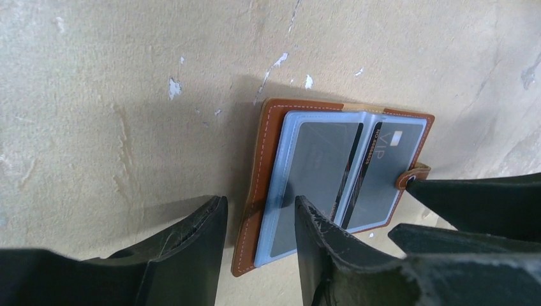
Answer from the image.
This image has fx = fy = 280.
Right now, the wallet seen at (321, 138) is 4.9 cm from the gripper tips.
